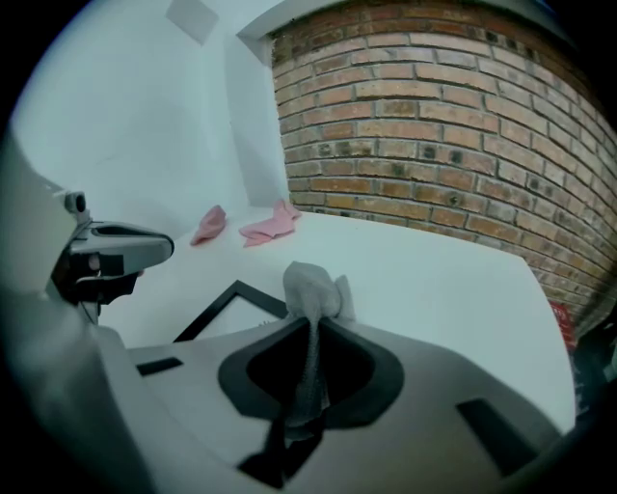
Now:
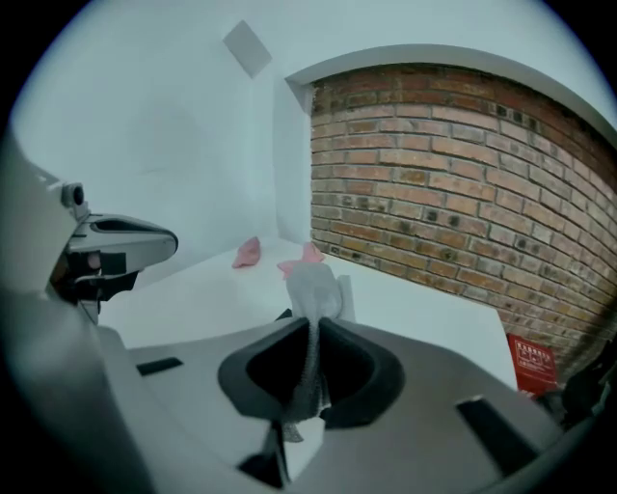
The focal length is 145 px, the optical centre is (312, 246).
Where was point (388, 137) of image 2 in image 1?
[363, 69]
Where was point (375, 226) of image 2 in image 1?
[362, 174]
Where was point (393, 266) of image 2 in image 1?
[390, 220]
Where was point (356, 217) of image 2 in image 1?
[338, 168]
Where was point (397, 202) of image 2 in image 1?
[385, 140]
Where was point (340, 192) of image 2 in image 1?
[316, 141]
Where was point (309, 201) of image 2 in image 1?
[282, 160]
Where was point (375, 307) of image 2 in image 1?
[372, 263]
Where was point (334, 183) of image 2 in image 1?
[307, 133]
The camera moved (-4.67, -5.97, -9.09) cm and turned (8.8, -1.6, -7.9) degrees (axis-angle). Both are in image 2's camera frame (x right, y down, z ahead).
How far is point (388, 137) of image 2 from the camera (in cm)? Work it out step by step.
In image 1: (363, 69)
Lens distortion: too large to triangulate
Depth by eye ≈ 40.4 cm
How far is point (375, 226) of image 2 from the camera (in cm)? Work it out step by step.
In image 1: (362, 174)
Lens distortion: too large to triangulate
Depth by eye ≈ 54.3 cm
